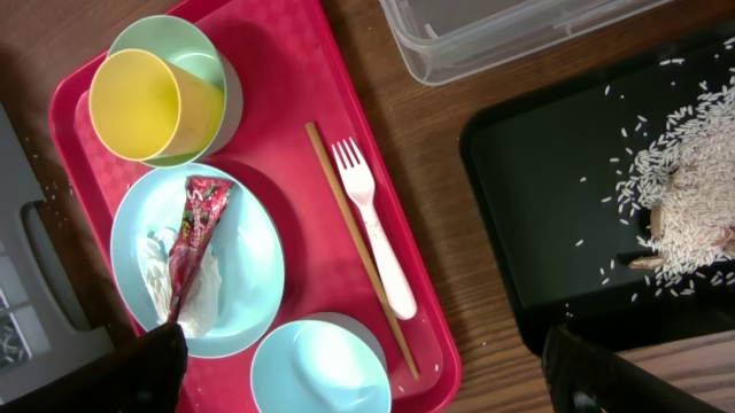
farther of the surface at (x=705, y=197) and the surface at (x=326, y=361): the surface at (x=326, y=361)
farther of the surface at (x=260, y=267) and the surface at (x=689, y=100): the surface at (x=260, y=267)
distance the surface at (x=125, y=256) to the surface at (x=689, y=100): 489 millimetres
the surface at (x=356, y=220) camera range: 318 millimetres
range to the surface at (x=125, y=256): 365 millimetres
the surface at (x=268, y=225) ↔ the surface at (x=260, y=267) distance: 43 millimetres
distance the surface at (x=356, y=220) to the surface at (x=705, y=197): 253 millimetres
